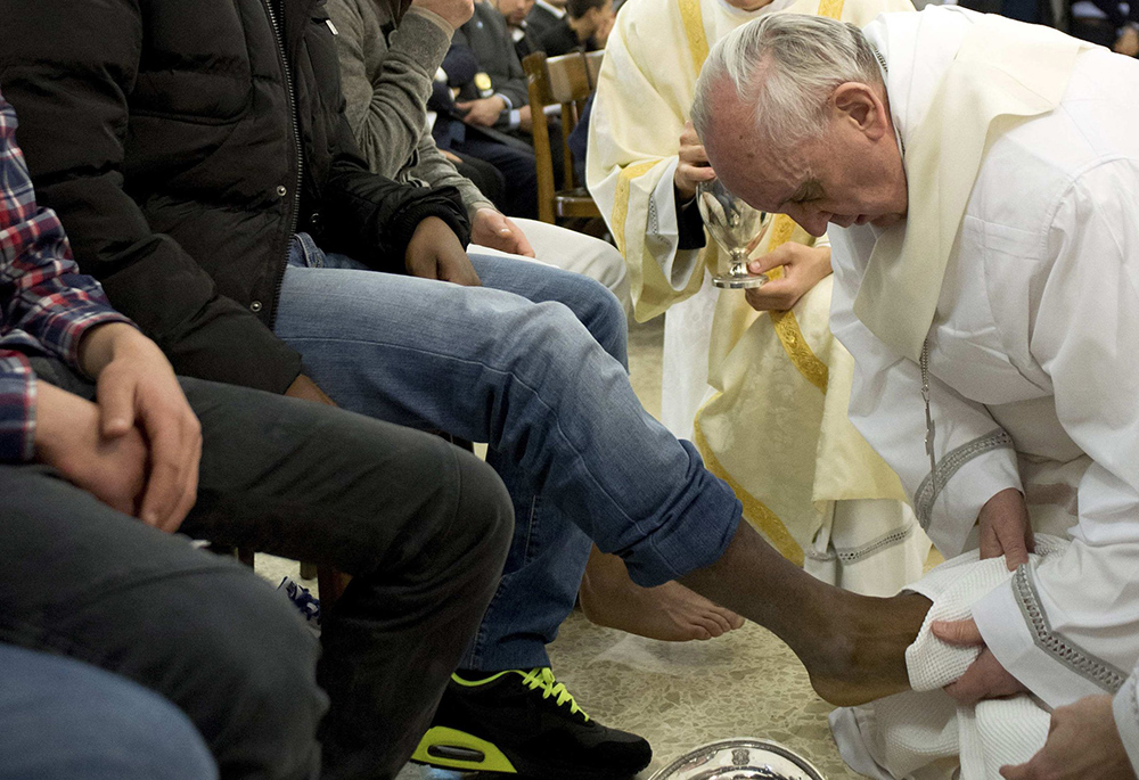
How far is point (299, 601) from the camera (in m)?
1.932
